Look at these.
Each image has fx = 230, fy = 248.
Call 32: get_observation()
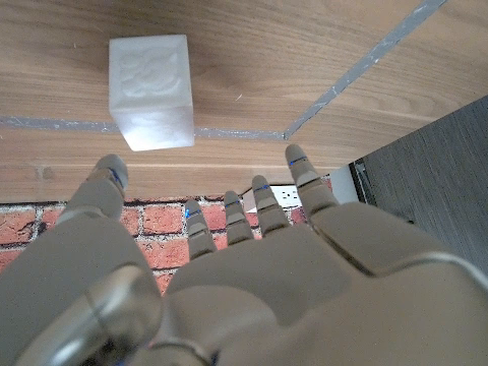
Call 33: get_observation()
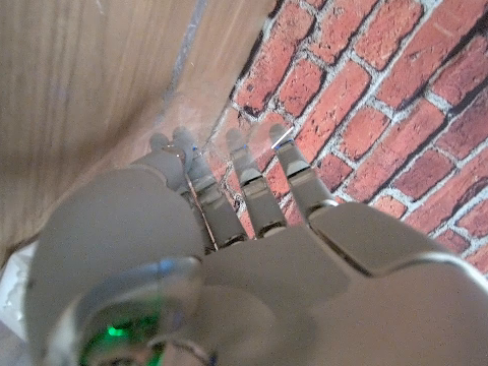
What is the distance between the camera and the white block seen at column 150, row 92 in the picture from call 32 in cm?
13.4 cm
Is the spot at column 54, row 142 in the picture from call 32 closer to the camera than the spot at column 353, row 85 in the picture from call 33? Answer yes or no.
Yes
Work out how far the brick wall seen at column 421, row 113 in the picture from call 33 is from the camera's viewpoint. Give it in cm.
43.6 cm
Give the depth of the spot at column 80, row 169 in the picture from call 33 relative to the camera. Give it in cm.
14.2 cm
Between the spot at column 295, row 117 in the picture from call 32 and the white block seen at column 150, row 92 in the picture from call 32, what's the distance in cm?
19.4 cm
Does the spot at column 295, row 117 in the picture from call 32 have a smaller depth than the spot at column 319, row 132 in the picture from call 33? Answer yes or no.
Yes
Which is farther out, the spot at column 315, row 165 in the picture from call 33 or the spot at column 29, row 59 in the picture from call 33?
The spot at column 315, row 165 in the picture from call 33
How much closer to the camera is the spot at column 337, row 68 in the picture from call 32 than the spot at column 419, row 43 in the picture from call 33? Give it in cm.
18.6 cm
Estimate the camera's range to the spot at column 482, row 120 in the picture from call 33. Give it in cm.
43.6 cm
